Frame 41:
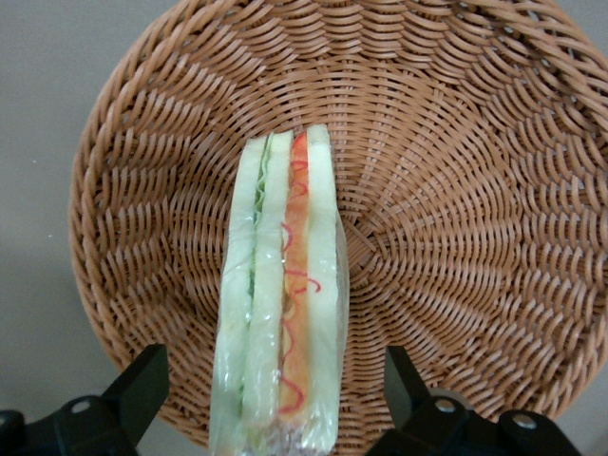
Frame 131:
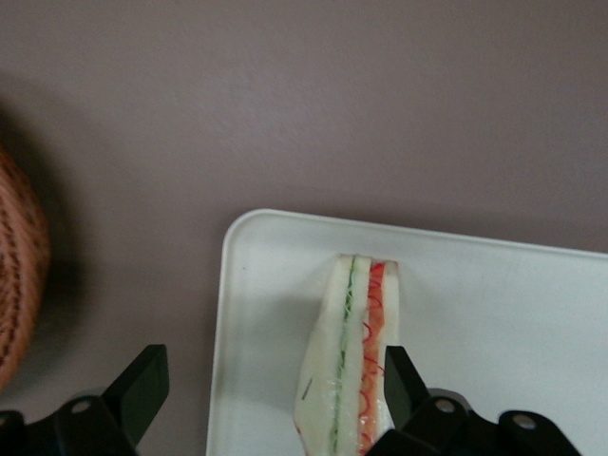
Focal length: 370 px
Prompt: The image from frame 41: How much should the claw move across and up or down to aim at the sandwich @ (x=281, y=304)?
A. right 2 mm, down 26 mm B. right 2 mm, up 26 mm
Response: B

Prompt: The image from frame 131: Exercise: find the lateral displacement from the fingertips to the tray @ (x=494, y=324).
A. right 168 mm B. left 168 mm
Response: A

